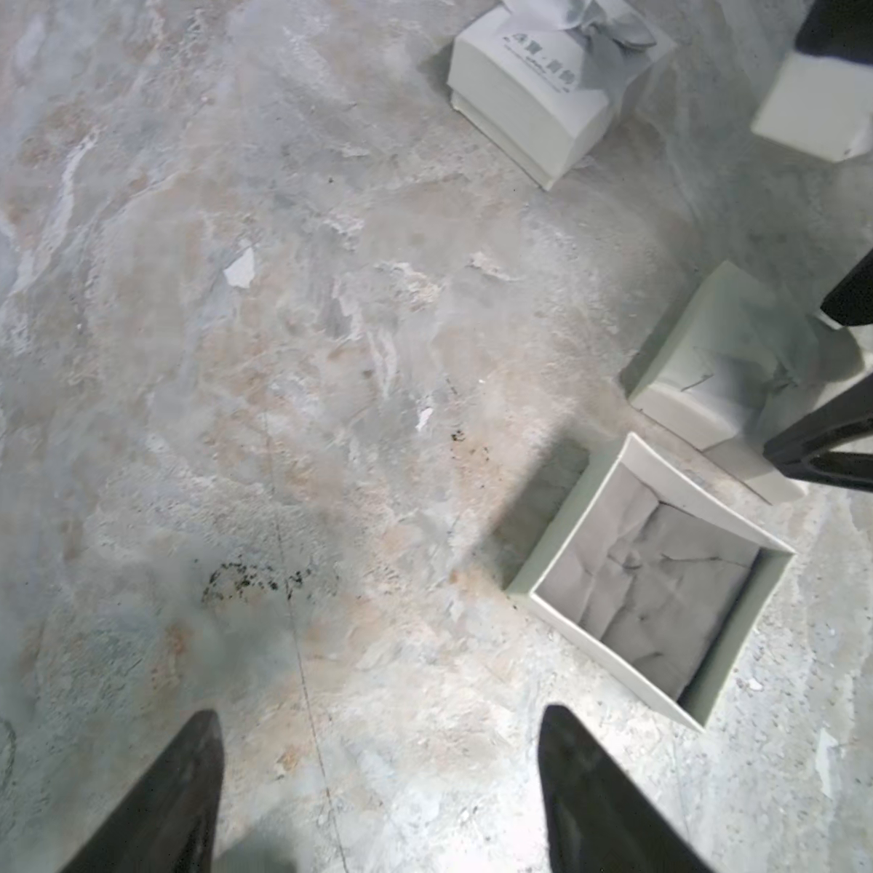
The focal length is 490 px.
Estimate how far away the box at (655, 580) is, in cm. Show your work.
Physical size ≈ 7.9 cm
Edge pixels: (597, 661), (715, 499)
Size in pixels = √((715 - 597)² + (661 - 499)²) = 200 px
Depth = focal length × physical size / size in pixels = 490 × 7.9 / 200 = 19.4 cm
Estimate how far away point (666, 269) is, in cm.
24.1
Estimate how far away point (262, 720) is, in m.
0.194
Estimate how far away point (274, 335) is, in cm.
23.1
